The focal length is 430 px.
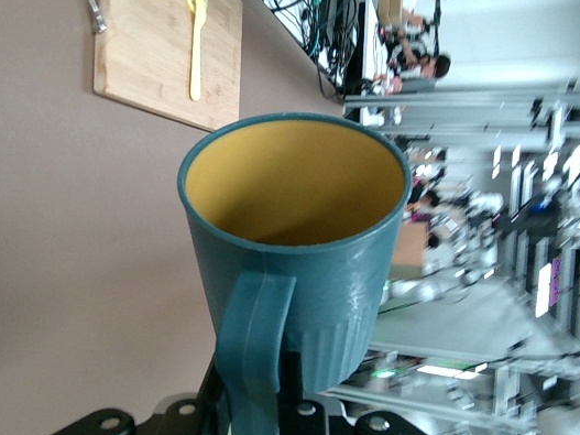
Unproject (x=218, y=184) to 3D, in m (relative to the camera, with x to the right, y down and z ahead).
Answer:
(-0.028, -0.013, 0.168)

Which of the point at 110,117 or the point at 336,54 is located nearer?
the point at 110,117

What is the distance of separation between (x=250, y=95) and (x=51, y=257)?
546 mm

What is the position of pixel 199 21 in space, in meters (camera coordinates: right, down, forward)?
(-0.130, -0.282, 0.606)

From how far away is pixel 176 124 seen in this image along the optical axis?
23.68 inches

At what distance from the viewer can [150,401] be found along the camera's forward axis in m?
0.581

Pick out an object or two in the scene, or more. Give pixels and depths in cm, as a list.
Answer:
- cup (302, 231): 19.7 cm
- board (149, 67): 51.2 cm

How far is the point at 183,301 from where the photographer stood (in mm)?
650

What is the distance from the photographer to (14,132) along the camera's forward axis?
365mm

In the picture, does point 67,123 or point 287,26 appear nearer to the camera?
point 67,123

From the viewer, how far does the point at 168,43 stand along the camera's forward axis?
0.548 m

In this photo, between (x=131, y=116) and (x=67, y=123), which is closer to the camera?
(x=67, y=123)

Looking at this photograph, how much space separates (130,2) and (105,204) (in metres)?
0.230

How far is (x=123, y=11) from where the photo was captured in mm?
466

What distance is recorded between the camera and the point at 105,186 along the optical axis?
47.5 cm

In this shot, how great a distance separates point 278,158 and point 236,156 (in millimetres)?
19

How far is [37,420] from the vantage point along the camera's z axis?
1.335ft

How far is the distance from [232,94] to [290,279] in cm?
65.2
